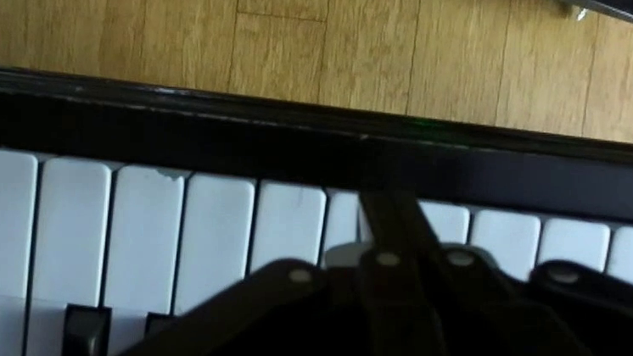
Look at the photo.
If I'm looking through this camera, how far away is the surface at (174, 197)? around 20.1 cm
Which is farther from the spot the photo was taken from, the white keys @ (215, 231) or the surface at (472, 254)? the white keys @ (215, 231)
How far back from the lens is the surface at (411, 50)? around 94.6 cm
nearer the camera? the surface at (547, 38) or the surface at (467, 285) the surface at (467, 285)
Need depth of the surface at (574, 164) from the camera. around 22.2 cm
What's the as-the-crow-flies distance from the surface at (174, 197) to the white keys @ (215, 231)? around 1.7 cm
